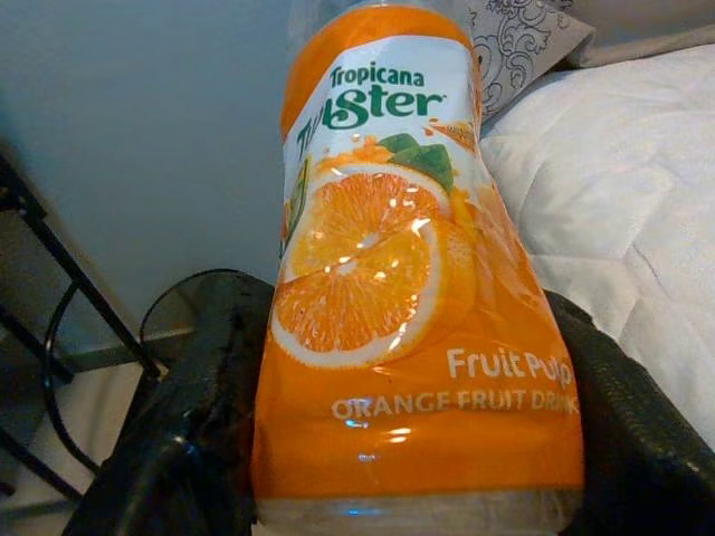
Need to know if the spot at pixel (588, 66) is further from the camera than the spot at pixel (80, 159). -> no
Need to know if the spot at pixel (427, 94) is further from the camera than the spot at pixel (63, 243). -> no
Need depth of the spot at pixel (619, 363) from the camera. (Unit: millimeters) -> ~64 mm
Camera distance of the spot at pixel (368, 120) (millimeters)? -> ~80 mm
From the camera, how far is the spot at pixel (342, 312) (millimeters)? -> ~62 mm
